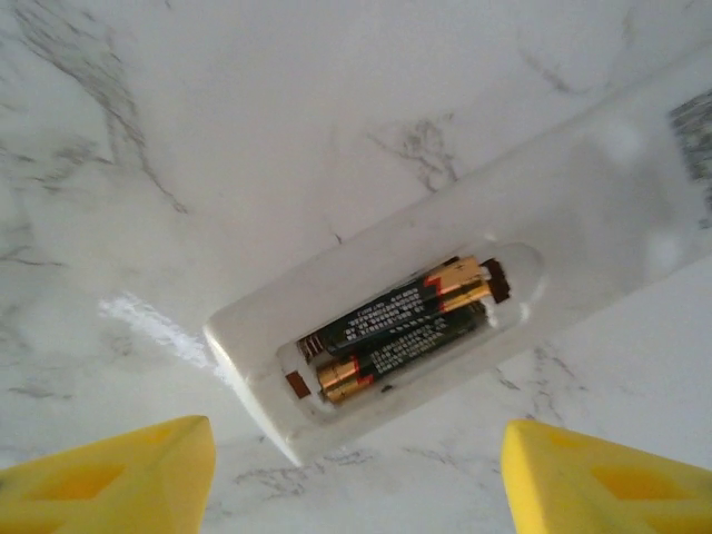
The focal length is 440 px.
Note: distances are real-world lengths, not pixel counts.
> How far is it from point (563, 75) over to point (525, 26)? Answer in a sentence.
Between point (563, 75) and point (525, 26), the distance is 0.016m.
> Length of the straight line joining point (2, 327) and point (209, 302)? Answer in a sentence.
The direct distance between point (2, 327) and point (209, 302) works out to 0.059m.
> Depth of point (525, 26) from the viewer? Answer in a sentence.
The distance from the camera to point (525, 26) comes out to 0.114m.
